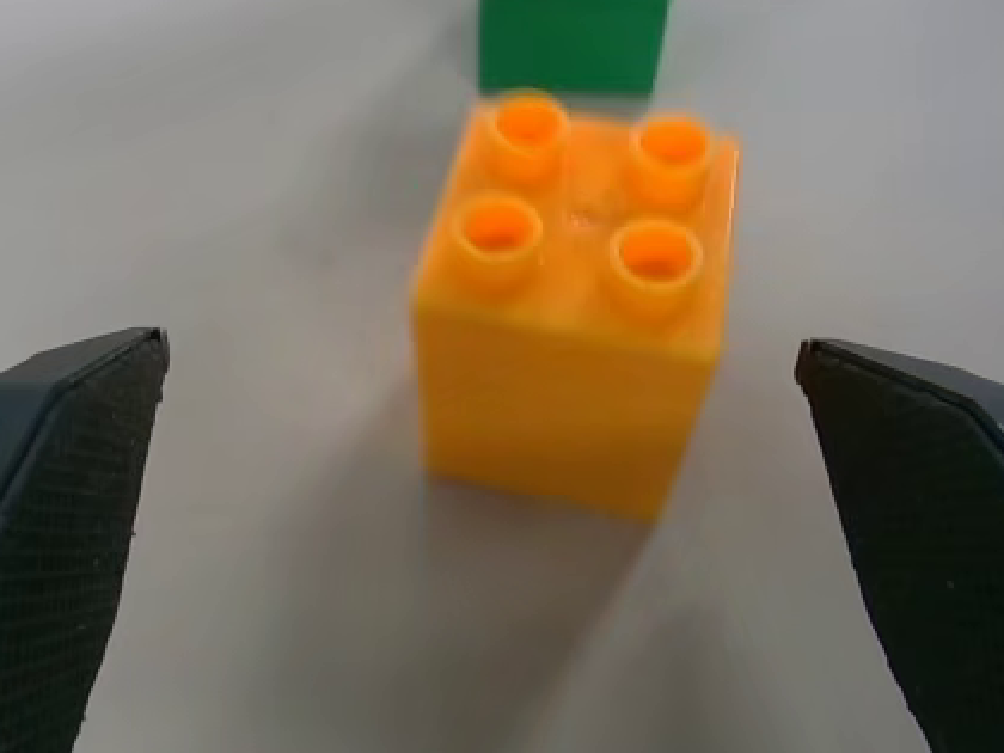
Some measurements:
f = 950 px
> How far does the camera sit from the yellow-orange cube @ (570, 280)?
10.7 cm
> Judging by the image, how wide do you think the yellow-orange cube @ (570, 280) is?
3.4 cm
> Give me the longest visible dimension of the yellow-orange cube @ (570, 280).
4.9 cm
